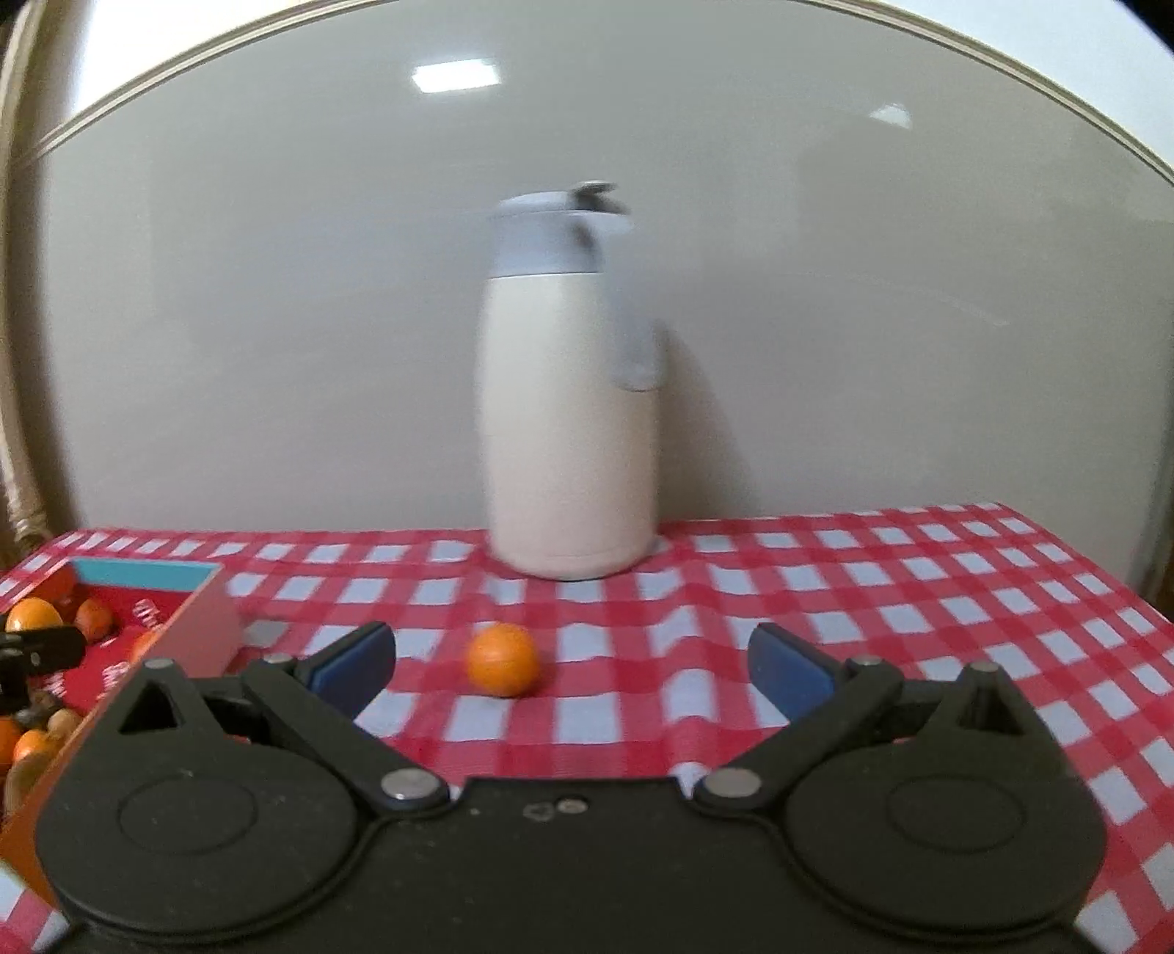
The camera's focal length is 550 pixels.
If I pad the canvas so the red cardboard fruit box at pixel [177, 621] ends up centred, which side needs the extra padding, left or right?
Options: right | left
left

Would a sticker reading 'bigger of the pair' be misplaced if it went on the tall cream thermos jug rather than the small orange at pixel [503, 664]?
Options: yes | no
no

Which side of the red cardboard fruit box at pixel [177, 621] do I nudge, left or right, so it ends up closer to the middle of the image?
Options: right | left
left

If I'm setting the tall cream thermos jug down, will it need more room than the small orange at pixel [503, 664]?
Options: no | yes
yes

